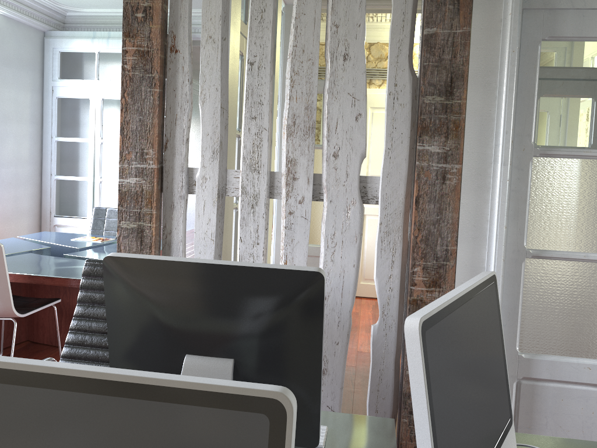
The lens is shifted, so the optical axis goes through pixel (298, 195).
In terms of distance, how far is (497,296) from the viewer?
112 cm

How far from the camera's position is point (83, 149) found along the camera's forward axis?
20.1ft

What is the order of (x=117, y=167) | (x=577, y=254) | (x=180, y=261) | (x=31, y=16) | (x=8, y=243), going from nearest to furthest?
(x=180, y=261) → (x=577, y=254) → (x=8, y=243) → (x=31, y=16) → (x=117, y=167)

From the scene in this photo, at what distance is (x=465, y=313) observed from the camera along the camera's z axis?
912 mm

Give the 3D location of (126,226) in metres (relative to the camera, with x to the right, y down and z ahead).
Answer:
(-0.76, 0.14, 2.28)

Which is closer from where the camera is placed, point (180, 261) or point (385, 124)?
point (180, 261)

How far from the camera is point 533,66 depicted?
80.7 inches

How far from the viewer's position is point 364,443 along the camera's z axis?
1.30 m

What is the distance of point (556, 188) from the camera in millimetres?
2075

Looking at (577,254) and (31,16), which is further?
(31,16)

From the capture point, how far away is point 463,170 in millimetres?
2065

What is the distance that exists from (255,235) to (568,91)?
55.4 inches

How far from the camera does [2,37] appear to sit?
16.8 ft

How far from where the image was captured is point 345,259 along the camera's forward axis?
2.20m

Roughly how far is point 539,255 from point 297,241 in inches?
39.0

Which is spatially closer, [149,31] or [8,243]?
[149,31]

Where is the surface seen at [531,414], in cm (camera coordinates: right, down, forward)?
(96, 90, 213)

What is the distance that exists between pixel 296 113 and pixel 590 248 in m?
1.31

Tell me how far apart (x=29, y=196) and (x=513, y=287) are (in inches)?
206

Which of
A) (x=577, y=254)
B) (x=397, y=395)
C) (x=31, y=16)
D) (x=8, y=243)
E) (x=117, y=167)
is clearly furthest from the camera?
(x=117, y=167)

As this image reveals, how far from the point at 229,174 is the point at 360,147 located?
0.58 metres

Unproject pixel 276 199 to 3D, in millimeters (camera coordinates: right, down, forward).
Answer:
(-196, 41, 4504)

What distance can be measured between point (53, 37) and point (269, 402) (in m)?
6.22
